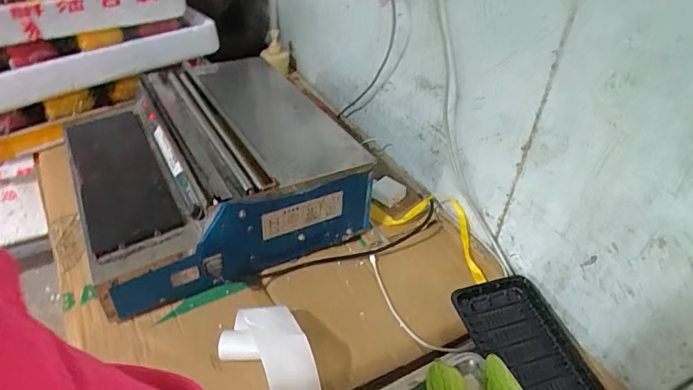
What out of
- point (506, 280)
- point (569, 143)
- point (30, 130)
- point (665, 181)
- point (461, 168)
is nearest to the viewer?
point (665, 181)

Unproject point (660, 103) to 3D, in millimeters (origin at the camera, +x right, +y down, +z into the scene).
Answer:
(344, -101, 508)

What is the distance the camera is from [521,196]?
0.715 meters

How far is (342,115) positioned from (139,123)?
0.469m

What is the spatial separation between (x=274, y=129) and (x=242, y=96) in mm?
90

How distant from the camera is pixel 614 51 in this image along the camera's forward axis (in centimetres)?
53.4

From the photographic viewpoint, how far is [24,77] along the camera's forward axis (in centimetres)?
85.6

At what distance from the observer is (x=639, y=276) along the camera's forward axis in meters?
0.572

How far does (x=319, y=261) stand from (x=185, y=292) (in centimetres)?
21.5

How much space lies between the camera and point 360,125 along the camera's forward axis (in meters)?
1.104

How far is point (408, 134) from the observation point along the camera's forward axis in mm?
941

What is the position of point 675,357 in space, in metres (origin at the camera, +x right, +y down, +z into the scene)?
(0.394, 0.194, 0.555)

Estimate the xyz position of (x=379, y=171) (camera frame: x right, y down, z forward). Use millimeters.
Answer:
(68, -48, 957)

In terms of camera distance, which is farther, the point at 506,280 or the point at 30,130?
the point at 30,130

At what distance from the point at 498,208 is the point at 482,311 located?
0.175 metres

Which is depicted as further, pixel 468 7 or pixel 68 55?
pixel 68 55

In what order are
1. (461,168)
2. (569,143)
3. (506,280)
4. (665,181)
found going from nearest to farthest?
1. (665,181)
2. (569,143)
3. (506,280)
4. (461,168)

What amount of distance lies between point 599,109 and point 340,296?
0.445 meters

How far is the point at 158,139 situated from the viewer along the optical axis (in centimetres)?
80.3

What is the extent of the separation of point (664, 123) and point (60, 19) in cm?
100.1

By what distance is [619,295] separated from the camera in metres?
0.609

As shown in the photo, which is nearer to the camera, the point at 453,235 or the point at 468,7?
the point at 468,7

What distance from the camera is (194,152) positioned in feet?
2.342
